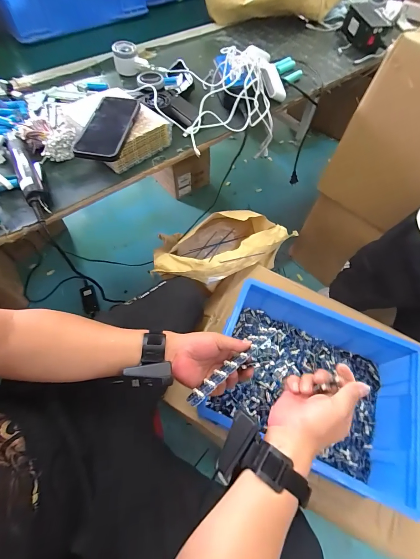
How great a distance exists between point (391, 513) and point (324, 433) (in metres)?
0.425

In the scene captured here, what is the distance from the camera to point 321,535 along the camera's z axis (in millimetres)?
896

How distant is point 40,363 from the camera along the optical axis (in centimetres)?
38.0

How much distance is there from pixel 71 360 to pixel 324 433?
34.0 centimetres

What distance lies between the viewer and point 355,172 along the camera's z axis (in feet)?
2.608

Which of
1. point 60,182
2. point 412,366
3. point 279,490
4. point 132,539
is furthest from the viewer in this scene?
point 412,366

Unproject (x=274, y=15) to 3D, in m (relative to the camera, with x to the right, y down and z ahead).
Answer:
(0.198, -0.811, 0.802)

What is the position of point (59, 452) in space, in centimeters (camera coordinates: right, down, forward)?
(-20.3, 23.1, 38.7)

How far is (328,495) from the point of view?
0.578 metres

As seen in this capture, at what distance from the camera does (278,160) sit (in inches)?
62.07

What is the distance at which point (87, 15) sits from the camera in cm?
72.2

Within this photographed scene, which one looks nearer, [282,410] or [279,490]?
[279,490]

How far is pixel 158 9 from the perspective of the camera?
82.5 centimetres

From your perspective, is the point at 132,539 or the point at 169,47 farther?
the point at 169,47

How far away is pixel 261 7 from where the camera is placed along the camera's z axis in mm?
755

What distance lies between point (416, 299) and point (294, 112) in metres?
1.356

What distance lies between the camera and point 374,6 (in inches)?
33.39

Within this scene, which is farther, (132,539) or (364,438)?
(364,438)

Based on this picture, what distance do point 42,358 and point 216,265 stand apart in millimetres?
425

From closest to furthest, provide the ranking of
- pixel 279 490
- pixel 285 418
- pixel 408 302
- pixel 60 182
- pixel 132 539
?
1. pixel 279 490
2. pixel 285 418
3. pixel 132 539
4. pixel 60 182
5. pixel 408 302

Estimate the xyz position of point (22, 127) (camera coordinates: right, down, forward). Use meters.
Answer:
(-0.350, -0.285, 0.501)

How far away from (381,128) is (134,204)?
43.21 inches

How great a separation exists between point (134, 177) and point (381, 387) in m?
0.712
